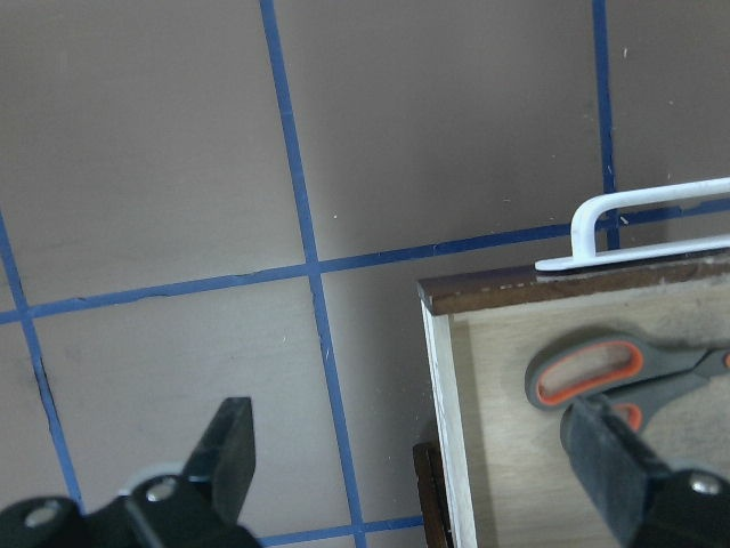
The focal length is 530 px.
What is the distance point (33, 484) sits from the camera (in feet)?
1.488

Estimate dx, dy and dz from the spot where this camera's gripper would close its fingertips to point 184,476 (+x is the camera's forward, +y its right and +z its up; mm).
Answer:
(-52, -50, -2)

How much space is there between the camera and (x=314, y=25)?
15.44 inches

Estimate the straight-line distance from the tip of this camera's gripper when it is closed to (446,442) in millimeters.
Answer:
129

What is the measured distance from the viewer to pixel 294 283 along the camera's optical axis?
1.395 feet

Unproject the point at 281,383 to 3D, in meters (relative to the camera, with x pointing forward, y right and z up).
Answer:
(0.440, -0.076, -0.090)

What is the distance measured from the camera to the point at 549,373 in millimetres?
314

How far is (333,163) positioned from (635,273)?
0.239m

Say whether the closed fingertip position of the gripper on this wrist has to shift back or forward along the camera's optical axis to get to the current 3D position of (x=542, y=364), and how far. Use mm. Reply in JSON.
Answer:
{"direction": "forward", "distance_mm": 151}

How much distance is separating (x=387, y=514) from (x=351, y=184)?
0.283m

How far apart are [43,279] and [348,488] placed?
0.302 m

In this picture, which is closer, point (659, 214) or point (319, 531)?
point (659, 214)

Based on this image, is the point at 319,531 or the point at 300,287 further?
the point at 319,531

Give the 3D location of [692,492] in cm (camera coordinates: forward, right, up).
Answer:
(9.4, 5.7, -3.9)

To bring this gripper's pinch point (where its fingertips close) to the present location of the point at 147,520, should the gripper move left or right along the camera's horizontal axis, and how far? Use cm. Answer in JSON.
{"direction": "left", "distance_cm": 5.0}

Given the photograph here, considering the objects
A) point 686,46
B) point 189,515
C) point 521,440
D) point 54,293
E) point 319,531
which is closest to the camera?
point 189,515

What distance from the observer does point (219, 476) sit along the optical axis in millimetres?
115

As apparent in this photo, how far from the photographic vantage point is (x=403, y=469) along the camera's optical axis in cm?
45.4

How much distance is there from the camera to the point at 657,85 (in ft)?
1.319

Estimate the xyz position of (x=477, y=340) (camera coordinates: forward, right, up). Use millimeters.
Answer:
(313, 61, -40)

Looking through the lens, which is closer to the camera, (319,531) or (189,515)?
(189,515)

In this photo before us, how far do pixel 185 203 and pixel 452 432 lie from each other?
0.271m

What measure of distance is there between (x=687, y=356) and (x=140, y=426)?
408 millimetres

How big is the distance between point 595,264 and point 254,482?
13.38 inches

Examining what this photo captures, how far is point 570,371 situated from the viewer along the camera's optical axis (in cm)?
31.3

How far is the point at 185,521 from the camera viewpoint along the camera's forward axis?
8.8 cm

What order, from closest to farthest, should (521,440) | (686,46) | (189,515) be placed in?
(189,515) → (521,440) → (686,46)
